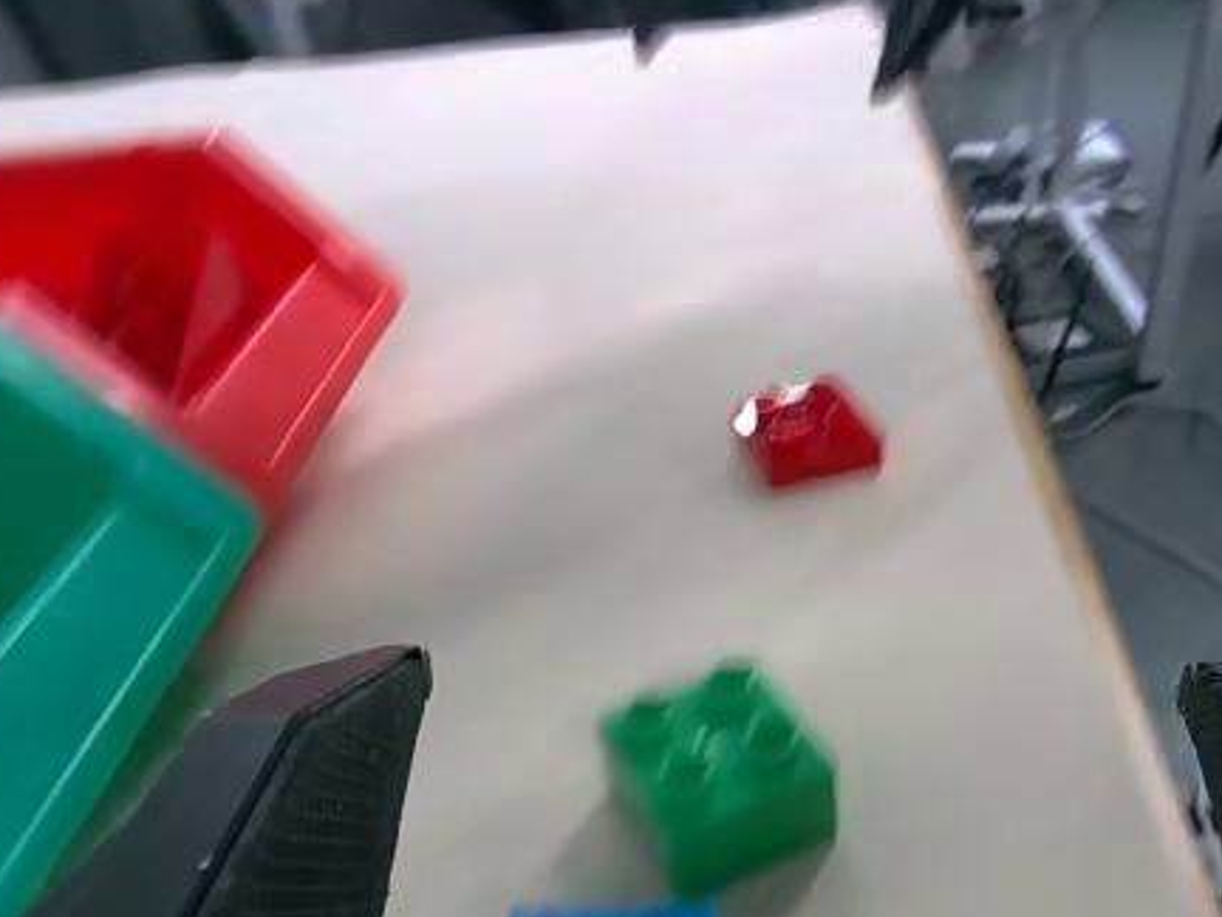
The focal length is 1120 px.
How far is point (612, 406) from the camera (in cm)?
33.3
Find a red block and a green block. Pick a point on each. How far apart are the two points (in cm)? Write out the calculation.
Red block: at (813, 431), depth: about 29.4 cm
Green block: at (717, 765), depth: about 19.4 cm
Offset in the image plane: about 7.9 cm
Depth offset = 29.4 - 19.4 = 10.0 cm
Straight-line distance = sqrt(offset in the image plane^2 + depth offset^2) = sqrt(7.9^2 + 10.0^2) = 12.7 cm
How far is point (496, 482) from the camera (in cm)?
30.8
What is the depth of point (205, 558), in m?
0.23
